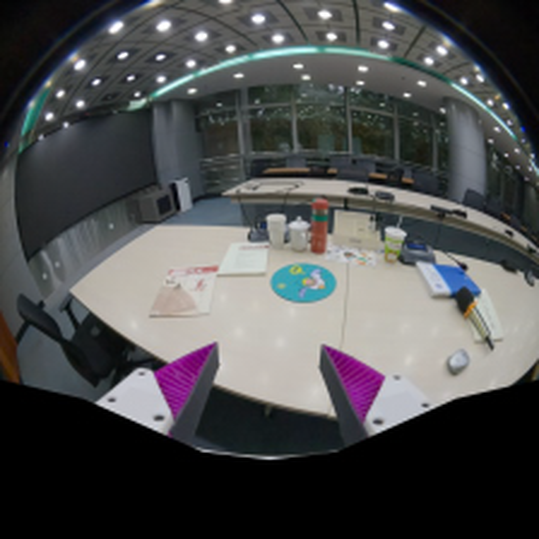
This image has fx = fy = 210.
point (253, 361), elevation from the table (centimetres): 0.0
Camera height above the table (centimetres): 42.6
